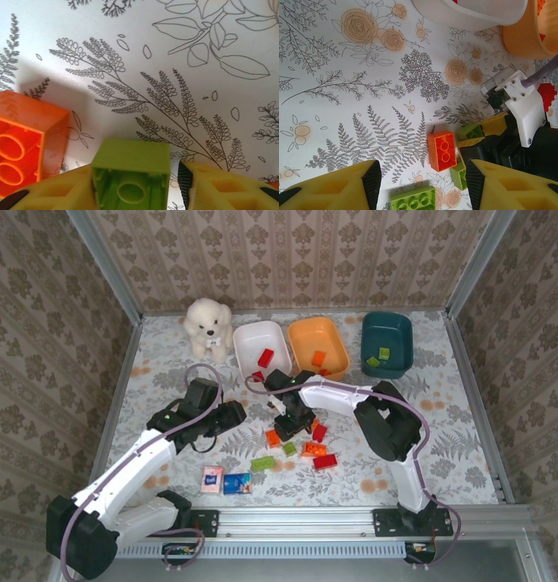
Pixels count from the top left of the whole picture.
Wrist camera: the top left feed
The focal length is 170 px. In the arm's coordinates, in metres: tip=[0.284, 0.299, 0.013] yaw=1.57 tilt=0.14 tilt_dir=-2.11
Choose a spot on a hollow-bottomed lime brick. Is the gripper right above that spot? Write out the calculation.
Hollow-bottomed lime brick: pixel (130, 159)
Where the gripper would land: (143, 170)
Offset right in the image ≈ -0.003 m
Offset up in the image ≈ 0.018 m
Image right, in the arm's axes = (cos(yaw), sin(yaw)) = (cos(1.57), sin(1.57)) = (0.001, 1.000)
Image up, in the arm's axes = (-sin(yaw), cos(yaw)) = (-1.000, 0.001)
Move = offset right × image right + offset up × image up = -0.003 × (0.001, 1.000) + 0.018 × (-1.000, 0.001) = (-0.018, -0.003) m
Goal = tip + move = (0.284, 0.299) + (-0.018, -0.003) = (0.266, 0.296) m
Distance to move = √((-0.018)² + (-0.003)²) = 0.018 m
Lined up (within 0.02 m)? 0.018 < 0.02, so yes
